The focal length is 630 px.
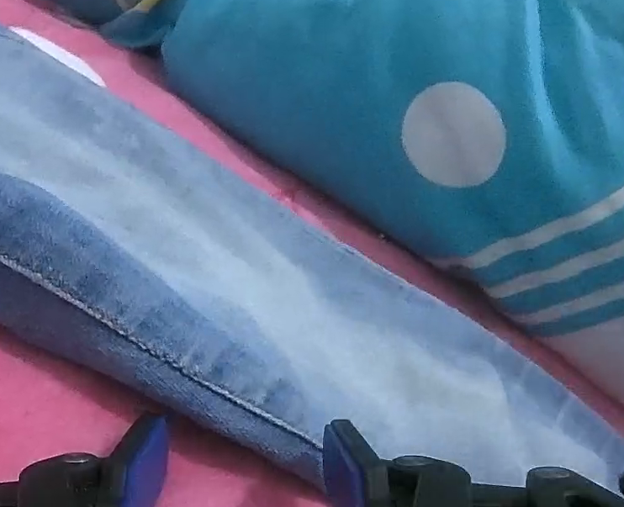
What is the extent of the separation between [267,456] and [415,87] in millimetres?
233

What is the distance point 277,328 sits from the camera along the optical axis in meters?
0.218

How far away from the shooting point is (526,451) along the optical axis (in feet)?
0.878

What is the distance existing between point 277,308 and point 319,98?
167mm

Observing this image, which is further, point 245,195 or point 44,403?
point 245,195

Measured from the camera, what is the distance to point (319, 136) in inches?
14.37

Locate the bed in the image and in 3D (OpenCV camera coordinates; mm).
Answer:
[42, 397], at (-69, 37, 148)

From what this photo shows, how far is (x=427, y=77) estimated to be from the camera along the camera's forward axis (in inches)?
13.09

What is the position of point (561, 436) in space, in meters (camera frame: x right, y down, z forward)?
(0.135, 0.096, 0.306)

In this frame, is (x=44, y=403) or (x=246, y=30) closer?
(x=44, y=403)

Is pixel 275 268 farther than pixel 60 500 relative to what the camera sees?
Yes

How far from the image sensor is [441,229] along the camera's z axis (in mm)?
358

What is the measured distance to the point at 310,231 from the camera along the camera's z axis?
319 mm

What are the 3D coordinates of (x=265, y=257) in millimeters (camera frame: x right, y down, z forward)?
(-20, 2, 267)

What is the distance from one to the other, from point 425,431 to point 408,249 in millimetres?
171

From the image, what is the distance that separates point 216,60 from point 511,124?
18.3cm

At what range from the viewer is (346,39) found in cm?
34.4

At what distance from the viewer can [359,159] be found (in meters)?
0.361

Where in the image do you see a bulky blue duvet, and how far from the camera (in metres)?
[328, 10], 0.347 metres
